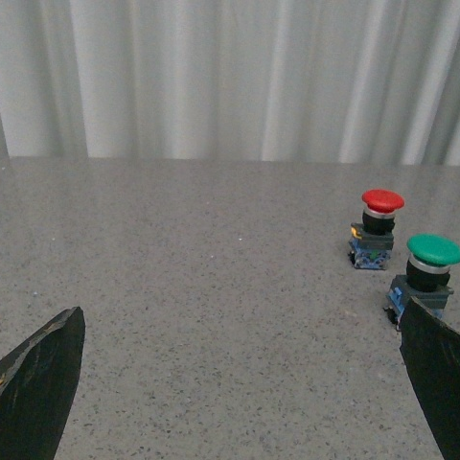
Which way is the green-capped button located at column 433, row 251 from the fingertips, left or right, and how far? No need to be exact.
165 millimeters right
Given the gripper's current pointing direction, how far ahead of the fingertips is the green-capped button located at column 433, row 251? No need to be exact.
161 millimeters
